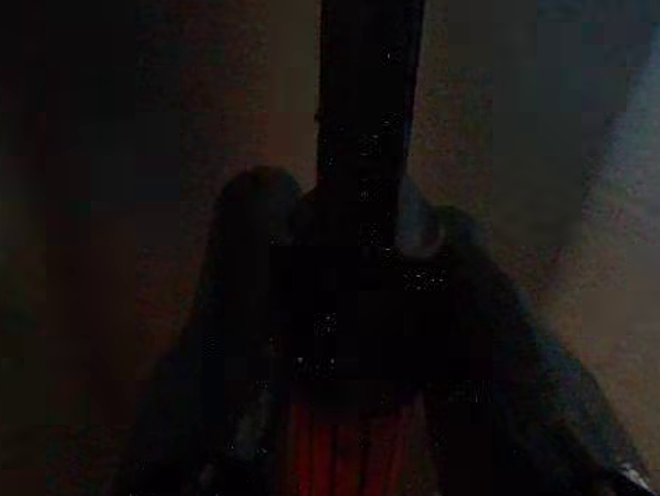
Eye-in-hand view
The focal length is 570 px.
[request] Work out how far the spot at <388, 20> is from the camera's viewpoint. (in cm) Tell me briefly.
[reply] Around 6.3cm.
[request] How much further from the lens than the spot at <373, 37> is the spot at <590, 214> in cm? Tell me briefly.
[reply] by 58.7cm
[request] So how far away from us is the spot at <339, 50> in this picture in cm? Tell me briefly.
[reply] About 6.5cm from the camera.
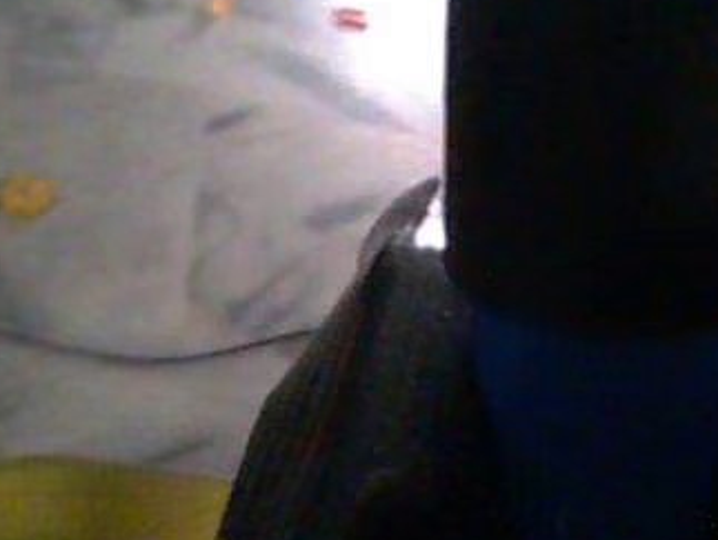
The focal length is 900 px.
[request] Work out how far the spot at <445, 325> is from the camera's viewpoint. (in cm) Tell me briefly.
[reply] Around 6.7cm.
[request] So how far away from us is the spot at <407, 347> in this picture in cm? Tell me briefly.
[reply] About 6.5cm from the camera.
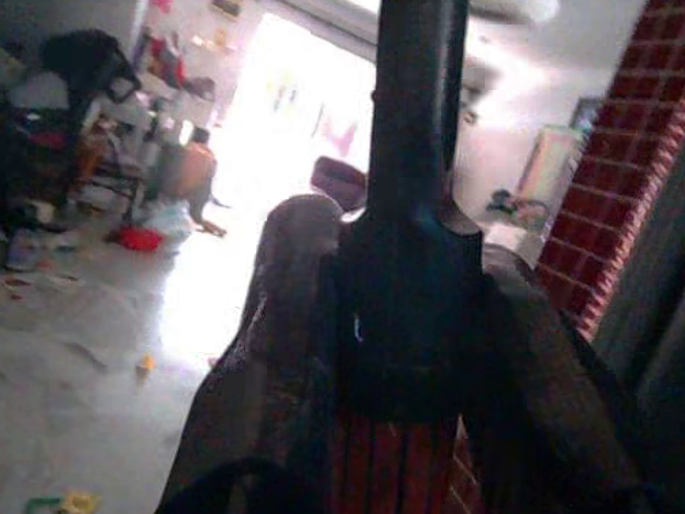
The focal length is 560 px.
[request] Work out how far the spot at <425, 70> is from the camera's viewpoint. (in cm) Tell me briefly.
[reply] Around 7.2cm.
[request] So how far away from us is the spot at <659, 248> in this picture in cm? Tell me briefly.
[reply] About 82.4cm from the camera.
